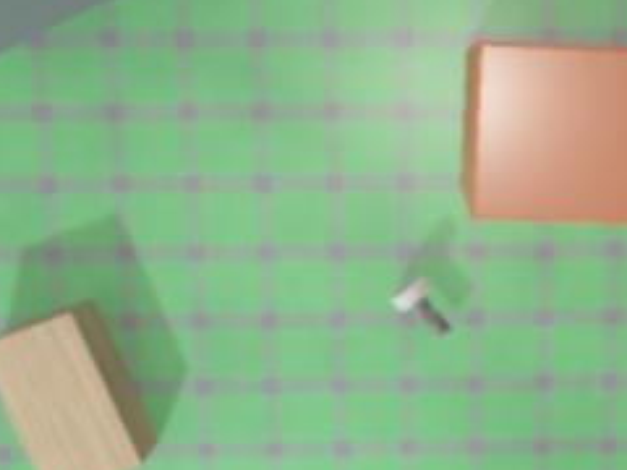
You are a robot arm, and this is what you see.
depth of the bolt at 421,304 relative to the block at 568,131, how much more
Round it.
The bolt at 421,304 sits 8 cm further back.
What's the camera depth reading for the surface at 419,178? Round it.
It's roughly 28 cm from the lens.
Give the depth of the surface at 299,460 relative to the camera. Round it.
Approximately 31 cm.
